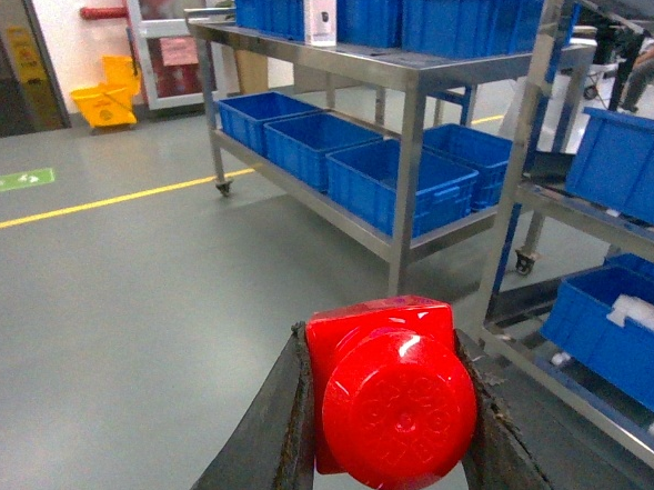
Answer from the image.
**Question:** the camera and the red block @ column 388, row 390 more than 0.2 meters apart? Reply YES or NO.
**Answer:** NO

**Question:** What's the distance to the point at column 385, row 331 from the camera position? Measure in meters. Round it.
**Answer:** 0.09 meters

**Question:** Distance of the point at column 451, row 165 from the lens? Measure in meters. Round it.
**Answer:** 1.51 meters

